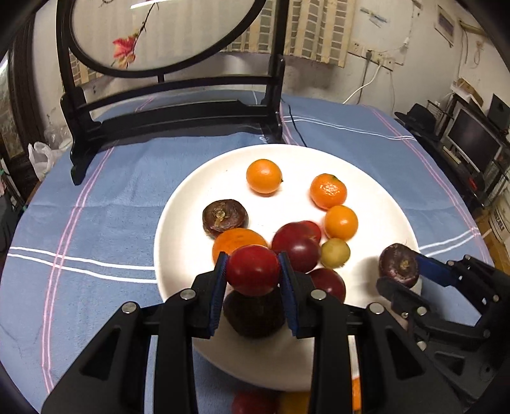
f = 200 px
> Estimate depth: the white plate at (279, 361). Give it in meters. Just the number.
0.106
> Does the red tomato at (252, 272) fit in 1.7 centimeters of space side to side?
No
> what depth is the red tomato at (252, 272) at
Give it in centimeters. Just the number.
10.0
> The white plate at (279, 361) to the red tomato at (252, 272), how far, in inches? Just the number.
3.0
